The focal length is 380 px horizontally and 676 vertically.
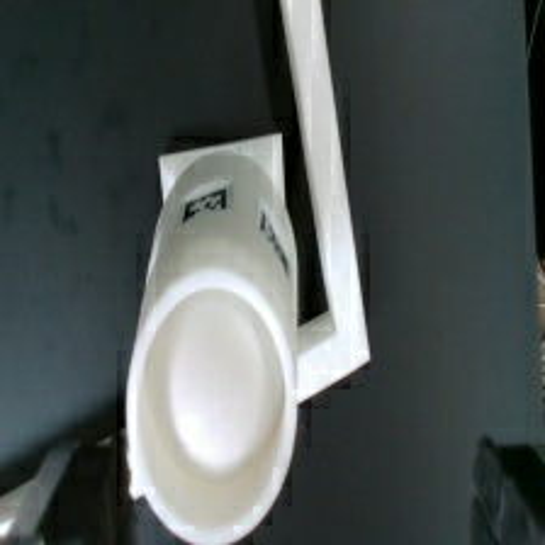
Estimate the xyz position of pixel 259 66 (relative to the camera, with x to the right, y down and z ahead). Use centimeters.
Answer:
(-1.2, -8.0, 27.1)

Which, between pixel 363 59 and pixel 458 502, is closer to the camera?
pixel 363 59

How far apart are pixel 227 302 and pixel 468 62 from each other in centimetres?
23.2

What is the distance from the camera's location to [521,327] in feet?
1.04

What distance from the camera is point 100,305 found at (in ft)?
0.93

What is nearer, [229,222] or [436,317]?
[229,222]

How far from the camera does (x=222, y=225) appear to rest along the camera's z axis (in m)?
0.16

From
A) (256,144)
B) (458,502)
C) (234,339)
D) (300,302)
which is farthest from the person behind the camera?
(458,502)

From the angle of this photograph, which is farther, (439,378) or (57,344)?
(439,378)

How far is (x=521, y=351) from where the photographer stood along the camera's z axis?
32.1 centimetres

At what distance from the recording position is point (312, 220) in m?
0.29

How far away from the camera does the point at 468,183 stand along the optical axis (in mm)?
297

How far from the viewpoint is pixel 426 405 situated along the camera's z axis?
1.048 feet

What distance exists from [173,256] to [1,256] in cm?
19.9

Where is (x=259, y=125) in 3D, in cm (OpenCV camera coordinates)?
(-1.2, -5.8, 27.7)

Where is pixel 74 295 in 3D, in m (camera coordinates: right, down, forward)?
(-0.147, 0.011, 0.281)

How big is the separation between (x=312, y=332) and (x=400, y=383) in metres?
0.08

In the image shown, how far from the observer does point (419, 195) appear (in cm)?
29.5

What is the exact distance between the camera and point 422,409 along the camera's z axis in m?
0.32

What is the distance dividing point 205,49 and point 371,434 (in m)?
0.21

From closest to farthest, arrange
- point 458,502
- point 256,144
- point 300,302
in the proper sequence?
point 256,144 < point 300,302 < point 458,502

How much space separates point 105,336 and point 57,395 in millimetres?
45
